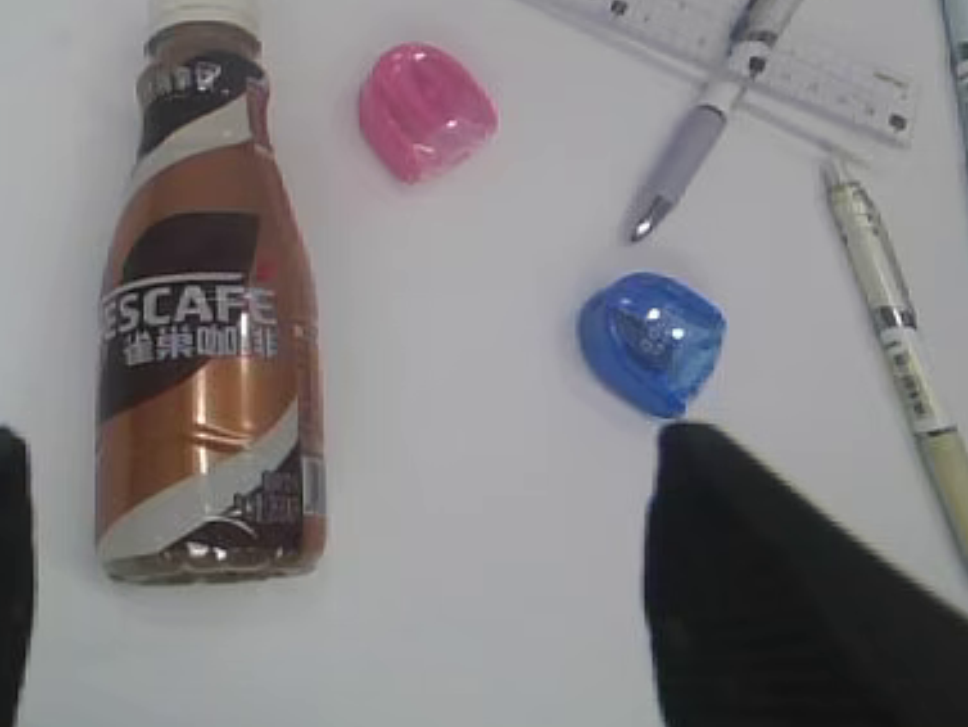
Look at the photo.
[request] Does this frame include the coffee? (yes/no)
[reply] yes
